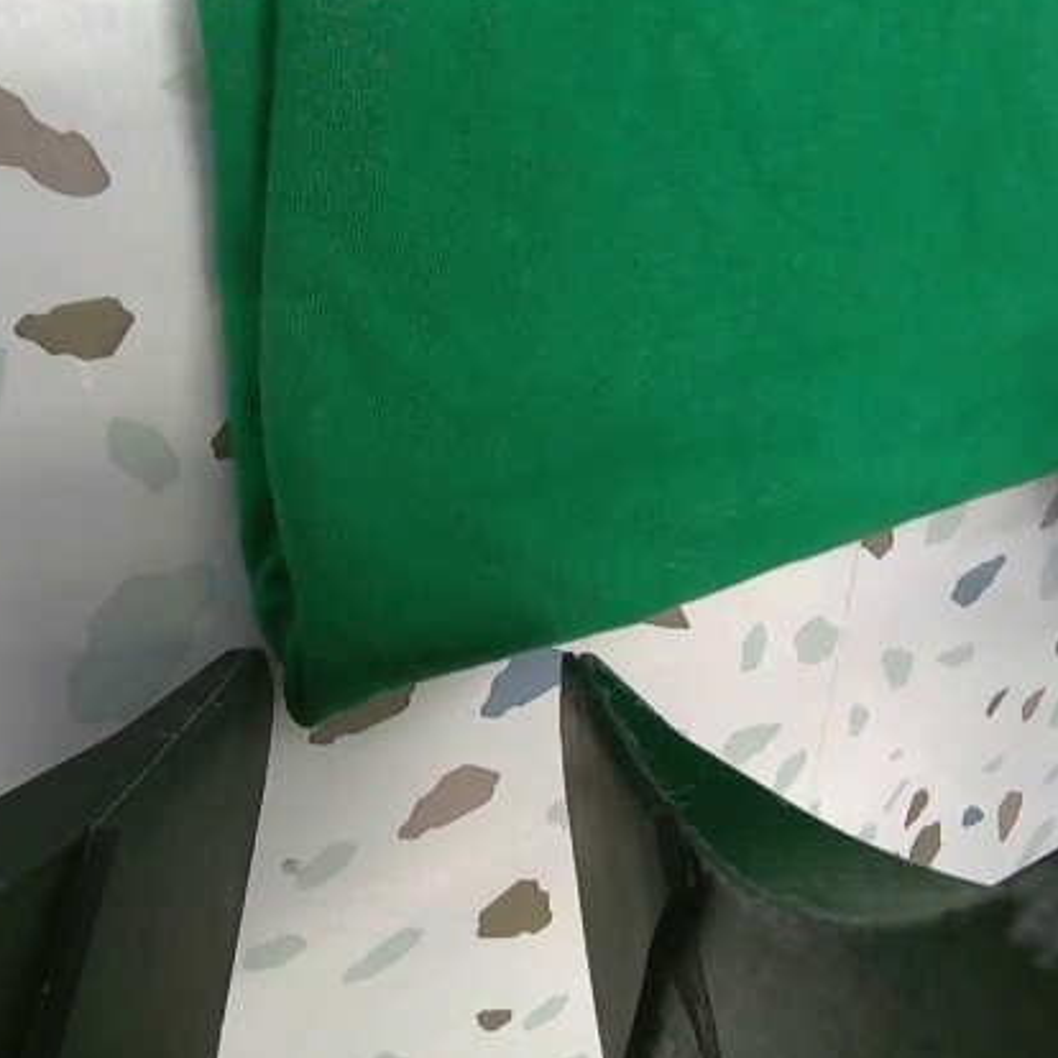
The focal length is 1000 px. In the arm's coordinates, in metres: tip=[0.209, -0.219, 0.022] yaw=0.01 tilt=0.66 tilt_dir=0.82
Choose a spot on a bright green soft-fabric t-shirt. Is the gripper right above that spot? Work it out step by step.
Bright green soft-fabric t-shirt: at (686, 236)
Spot straight below the gripper: (399, 658)
Offset right in the picture: about 0.048 m
Offset up in the picture: about 0.061 m
Picture right, in the arm's axes = (cos(yaw), sin(yaw)) = (cos(0.01), sin(0.01)) = (1.000, 0.010)
Picture up, in the arm's axes = (-sin(yaw), cos(yaw)) = (-0.010, 1.000)
Move = offset right * picture right + offset up * picture up = 0.048 * (1.000, 0.010) + 0.061 * (-0.010, 1.000) = (0.047, 0.061) m
Target = tip + move = (0.209, -0.219) + (0.047, 0.061) = (0.256, -0.158) m
Length of the move = sqrt(0.047^2 + 0.061^2) = 0.077 m
Lined up (within 0.02 m)? 0.077 >= 0.02, so no
